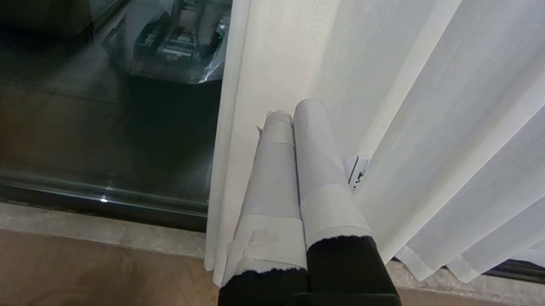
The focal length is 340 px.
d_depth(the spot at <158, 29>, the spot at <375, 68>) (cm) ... 12.3
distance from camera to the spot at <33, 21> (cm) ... 61.9
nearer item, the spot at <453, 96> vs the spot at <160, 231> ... spot at <453, 96>
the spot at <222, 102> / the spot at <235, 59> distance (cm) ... 7.9
